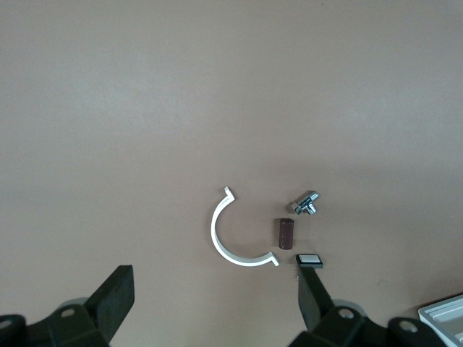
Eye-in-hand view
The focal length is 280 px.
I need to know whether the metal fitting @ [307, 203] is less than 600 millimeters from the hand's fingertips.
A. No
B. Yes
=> B.
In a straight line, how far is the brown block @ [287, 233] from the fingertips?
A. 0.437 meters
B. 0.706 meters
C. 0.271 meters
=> A.
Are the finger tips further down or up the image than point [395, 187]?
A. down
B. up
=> A.
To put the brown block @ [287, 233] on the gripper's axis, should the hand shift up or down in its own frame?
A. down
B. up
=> A.
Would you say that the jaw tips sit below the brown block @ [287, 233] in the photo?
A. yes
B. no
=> A.
